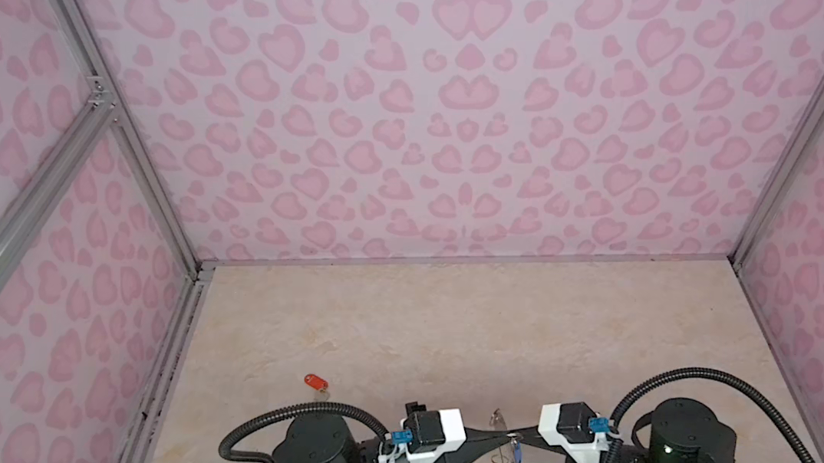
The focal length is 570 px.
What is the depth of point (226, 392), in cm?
104.0
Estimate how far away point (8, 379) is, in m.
0.759
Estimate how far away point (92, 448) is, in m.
0.937
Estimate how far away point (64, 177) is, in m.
0.803
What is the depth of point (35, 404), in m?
0.818
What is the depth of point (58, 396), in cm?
85.9
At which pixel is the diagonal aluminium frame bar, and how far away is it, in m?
(96, 113), 0.900 m
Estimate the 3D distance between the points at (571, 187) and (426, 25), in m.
0.413
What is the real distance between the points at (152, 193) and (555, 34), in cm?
77.9
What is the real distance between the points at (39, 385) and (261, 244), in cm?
51.3
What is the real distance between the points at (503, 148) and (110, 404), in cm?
83.1
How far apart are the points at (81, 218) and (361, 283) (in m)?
0.508
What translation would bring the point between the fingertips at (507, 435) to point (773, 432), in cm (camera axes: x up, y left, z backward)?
2.1, -23.1, 8.3
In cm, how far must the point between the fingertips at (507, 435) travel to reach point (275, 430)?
25.4
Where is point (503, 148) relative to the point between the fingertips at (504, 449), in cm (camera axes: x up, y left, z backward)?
45.7, -4.7, -40.3
